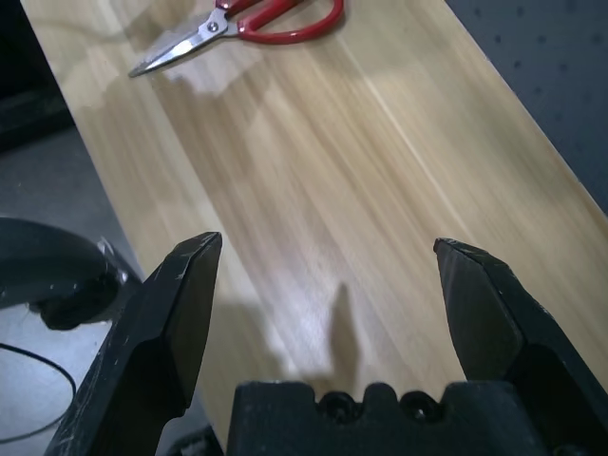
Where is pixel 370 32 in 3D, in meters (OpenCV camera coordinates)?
(0.054, -0.147, 0.286)

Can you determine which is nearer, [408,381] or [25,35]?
[408,381]

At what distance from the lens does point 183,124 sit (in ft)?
0.82

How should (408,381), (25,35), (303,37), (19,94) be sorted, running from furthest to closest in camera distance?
(19,94) → (25,35) → (303,37) → (408,381)

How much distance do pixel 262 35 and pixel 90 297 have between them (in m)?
0.34

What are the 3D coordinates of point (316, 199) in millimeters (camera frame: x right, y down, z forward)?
(11, -17, 242)

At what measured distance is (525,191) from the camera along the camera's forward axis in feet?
0.84

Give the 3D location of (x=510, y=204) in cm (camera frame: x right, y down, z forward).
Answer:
(14.1, -1.4, 25.2)

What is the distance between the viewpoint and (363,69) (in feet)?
0.90

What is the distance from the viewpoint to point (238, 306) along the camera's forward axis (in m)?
0.22

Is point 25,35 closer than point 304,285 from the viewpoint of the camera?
No

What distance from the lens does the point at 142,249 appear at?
22.2cm

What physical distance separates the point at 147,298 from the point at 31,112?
2.985 ft

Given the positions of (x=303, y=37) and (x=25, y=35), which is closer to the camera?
(x=303, y=37)

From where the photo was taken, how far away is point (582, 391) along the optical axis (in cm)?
6.7

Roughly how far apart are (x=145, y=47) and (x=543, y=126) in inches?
11.34

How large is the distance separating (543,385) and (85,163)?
95.6 cm

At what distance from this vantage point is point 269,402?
60 millimetres

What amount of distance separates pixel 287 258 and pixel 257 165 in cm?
6.4

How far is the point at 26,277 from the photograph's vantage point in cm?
32.9

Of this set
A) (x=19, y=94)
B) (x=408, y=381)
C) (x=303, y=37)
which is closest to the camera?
(x=408, y=381)

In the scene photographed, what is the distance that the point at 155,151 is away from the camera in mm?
242

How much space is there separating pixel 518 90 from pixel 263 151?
191 mm
